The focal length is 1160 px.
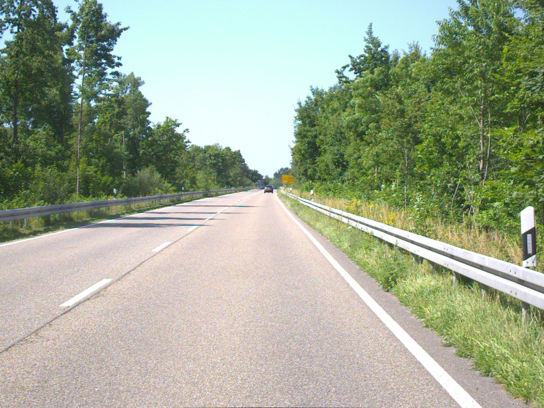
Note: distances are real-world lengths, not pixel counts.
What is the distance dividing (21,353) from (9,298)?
16.2 feet

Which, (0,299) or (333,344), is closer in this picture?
(333,344)

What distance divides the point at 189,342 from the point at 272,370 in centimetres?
179

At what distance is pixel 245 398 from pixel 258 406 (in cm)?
22

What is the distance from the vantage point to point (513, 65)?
30.7m

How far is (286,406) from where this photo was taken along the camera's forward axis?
801cm

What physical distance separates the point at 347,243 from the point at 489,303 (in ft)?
57.9

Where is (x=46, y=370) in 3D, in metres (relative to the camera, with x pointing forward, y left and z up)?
(9.46, 1.83, -1.34)

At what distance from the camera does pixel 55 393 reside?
8.56 m

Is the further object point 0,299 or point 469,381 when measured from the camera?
point 0,299

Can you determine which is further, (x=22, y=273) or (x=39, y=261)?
(x=39, y=261)

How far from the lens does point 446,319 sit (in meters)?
12.2

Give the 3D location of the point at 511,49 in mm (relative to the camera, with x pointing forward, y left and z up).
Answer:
(30971, -6351, 4068)

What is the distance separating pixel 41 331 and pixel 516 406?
547 cm

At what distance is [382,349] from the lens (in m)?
10.8

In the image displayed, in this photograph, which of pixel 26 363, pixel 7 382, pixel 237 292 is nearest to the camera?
pixel 7 382

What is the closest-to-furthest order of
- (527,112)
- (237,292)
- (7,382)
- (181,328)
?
(7,382)
(181,328)
(237,292)
(527,112)

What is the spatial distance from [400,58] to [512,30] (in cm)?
3769

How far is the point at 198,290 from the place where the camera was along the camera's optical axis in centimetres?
1663

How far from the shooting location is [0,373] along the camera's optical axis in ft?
30.5

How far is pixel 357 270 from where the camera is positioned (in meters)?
20.6

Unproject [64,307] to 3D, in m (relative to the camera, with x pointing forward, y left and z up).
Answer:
(14.12, 2.51, -1.24)

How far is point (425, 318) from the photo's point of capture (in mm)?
13350
